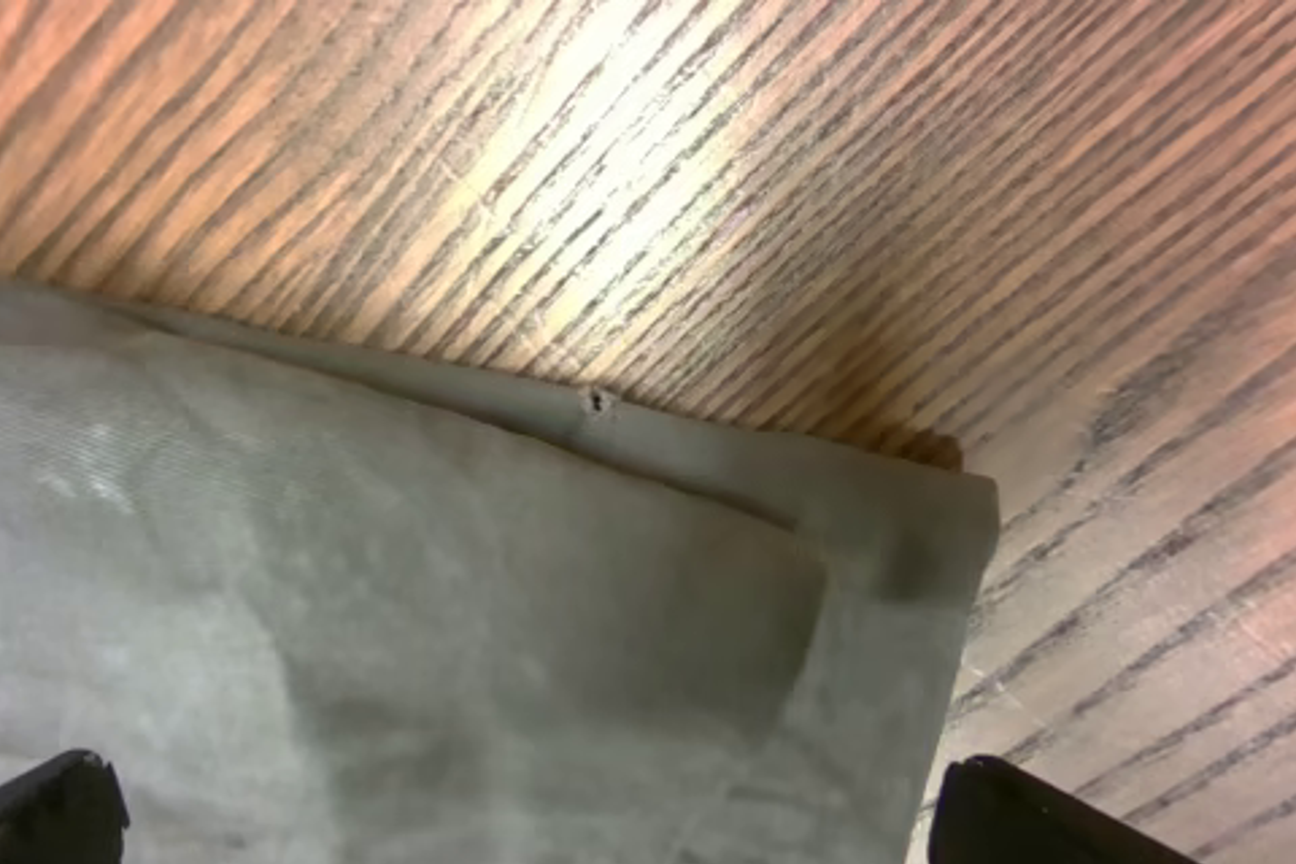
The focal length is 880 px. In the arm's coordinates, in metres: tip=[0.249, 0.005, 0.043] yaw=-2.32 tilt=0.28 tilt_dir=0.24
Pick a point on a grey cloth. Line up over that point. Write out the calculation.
Grey cloth: pixel (490, 638)
Going straight down, the gripper lands at: (601, 616)
Gap right in the image ≈ -0.019 m
Gap up in the image ≈ -0.006 m
Image right, in the arm's axes = (cos(yaw), sin(yaw)) = (cos(-2.32), sin(-2.32)) = (-0.681, -0.732)
Image up, in the arm's axes = (-sin(yaw), cos(yaw)) = (0.732, -0.681)
Move = gap right · image right + gap up · image up = -0.019 · (-0.681, -0.732) + (-0.006) · (0.732, -0.681) = (0.009, 0.018) m
Goal = tip + move = (0.249, 0.005) + (0.009, 0.018) = (0.258, 0.023) m
Length of the move = √(0.009² + 0.018²) = 0.02012 m
Lined up already (within 0.02 m)? 0.02012 ≥ 0.02, so no
